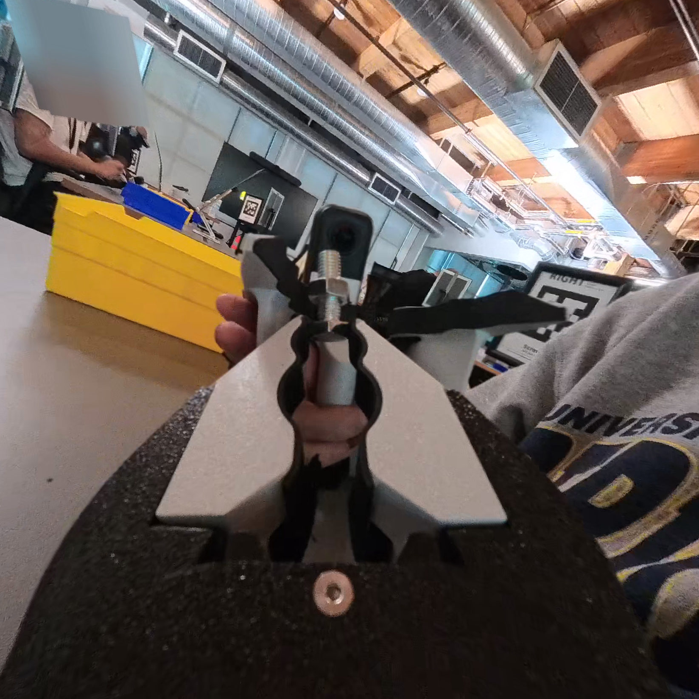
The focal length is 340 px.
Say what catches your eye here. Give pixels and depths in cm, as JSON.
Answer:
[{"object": "bolt", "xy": [328, 277], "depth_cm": 13.5}, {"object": "counter", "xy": [10, 390], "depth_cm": 20.1}]

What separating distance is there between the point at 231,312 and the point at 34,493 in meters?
0.128

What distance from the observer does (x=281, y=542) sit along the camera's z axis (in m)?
0.188

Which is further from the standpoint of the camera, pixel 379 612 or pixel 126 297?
pixel 126 297

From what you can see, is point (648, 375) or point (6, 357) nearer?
point (6, 357)

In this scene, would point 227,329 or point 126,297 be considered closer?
point 227,329

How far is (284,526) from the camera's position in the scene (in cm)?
19.6

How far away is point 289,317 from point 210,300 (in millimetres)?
282

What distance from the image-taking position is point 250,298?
0.182 meters

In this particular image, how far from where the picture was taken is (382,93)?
504.0cm

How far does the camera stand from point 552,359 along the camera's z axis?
14.18 inches

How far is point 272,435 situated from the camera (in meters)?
0.079

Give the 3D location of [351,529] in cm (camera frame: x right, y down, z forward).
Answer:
(0.0, 12.9, 24.1)

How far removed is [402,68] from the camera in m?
3.676

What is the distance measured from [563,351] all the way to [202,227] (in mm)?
2662

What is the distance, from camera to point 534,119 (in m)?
2.828

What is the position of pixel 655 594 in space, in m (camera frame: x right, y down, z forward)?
(0.163, 0.132, 0.191)

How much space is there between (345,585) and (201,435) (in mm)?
46
